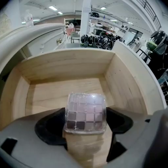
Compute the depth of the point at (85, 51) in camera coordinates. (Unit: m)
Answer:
Somewhere near 0.089 m.
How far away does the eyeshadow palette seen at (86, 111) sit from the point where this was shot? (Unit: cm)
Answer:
It's roughly 8.5 cm from the lens.
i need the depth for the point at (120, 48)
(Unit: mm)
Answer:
80 mm.
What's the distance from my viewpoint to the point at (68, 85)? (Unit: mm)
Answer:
I'd estimate 135 mm.
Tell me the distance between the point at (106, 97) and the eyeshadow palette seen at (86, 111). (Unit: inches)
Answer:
It comes to 2.8 in.
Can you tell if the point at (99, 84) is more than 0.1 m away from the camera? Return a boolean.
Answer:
True
